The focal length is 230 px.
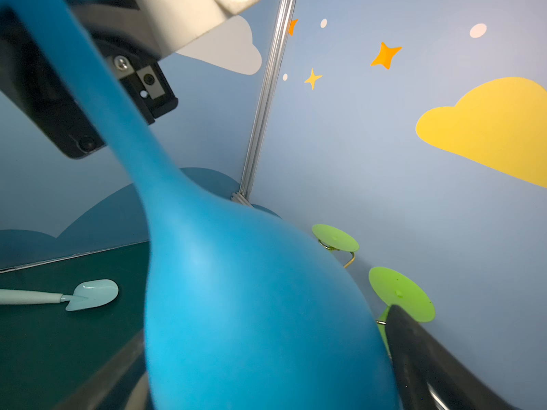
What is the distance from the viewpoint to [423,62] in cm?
42.6

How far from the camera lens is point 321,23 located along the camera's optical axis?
58.6 cm

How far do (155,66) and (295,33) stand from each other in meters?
0.68

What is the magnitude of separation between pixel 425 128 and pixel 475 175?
11.6cm

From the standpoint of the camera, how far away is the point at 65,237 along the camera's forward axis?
63.0 centimetres

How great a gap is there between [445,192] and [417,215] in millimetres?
67

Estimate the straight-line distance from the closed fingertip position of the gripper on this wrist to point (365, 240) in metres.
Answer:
0.53

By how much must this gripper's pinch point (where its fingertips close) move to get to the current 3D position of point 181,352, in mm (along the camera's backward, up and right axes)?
(40, 11, -22)

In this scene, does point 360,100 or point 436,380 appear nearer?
point 436,380

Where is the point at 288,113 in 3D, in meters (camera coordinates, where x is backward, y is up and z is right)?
(-0.717, 0.275, 0.047)

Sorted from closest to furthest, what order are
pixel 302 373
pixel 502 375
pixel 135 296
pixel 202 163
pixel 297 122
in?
1. pixel 302 373
2. pixel 502 375
3. pixel 135 296
4. pixel 297 122
5. pixel 202 163

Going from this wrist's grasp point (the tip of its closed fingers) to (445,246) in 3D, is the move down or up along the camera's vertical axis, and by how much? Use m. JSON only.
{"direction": "down", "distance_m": 0.031}

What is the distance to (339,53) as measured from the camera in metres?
0.56

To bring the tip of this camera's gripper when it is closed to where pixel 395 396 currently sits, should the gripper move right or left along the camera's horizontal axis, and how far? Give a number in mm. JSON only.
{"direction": "right", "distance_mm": 38}

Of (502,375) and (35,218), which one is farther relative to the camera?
(35,218)

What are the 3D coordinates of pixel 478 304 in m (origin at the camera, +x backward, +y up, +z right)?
(-0.429, -0.169, 0.372)

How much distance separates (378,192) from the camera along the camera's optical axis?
0.53 meters

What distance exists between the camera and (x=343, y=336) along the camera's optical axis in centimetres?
6.6

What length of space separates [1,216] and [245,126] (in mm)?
648

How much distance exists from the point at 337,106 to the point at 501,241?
0.41 m

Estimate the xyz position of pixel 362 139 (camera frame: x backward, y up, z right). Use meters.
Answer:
(-0.542, 0.148, 0.214)

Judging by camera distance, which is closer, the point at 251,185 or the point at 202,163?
the point at 202,163

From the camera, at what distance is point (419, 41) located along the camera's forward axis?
0.42 meters

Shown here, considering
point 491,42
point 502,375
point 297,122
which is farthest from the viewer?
point 297,122

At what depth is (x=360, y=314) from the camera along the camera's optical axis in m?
0.07

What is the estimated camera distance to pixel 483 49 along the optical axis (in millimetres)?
362

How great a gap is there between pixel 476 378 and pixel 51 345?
62.7 cm
